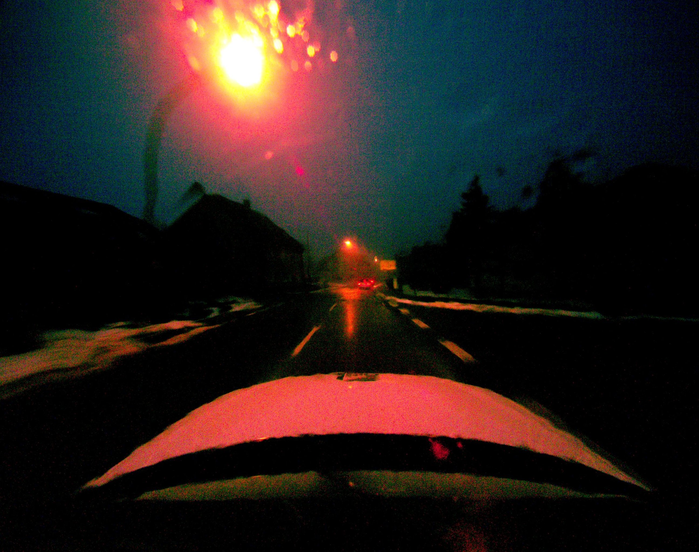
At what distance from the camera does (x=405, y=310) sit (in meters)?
11.1

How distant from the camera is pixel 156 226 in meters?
7.96

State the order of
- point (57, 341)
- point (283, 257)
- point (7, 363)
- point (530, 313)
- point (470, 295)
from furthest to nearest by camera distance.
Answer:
1. point (283, 257)
2. point (470, 295)
3. point (530, 313)
4. point (57, 341)
5. point (7, 363)

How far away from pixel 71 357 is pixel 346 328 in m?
5.52

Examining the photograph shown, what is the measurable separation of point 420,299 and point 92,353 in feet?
44.9

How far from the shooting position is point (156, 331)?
7.04 metres

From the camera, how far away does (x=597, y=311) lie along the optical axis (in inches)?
390

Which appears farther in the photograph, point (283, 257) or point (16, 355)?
point (283, 257)

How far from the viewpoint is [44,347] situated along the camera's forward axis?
5.44m

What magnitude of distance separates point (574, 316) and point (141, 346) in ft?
44.3

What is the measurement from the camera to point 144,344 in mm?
5169

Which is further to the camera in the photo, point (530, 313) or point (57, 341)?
point (530, 313)

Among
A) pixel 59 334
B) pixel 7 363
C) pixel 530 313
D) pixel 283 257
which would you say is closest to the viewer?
pixel 7 363

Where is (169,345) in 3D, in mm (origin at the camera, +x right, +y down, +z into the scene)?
(-4259, 1611, 6014)

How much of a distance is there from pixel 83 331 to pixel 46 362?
3109mm

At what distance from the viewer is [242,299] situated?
15.1m

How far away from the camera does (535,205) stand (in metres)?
19.9

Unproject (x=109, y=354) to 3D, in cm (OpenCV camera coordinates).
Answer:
(-447, 144, 478)

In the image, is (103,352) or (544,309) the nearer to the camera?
(103,352)

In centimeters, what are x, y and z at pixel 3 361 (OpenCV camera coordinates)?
(-637, 156, 475)

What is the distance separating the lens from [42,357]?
15.6ft

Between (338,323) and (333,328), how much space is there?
449 mm

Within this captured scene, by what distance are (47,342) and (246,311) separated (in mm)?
6407
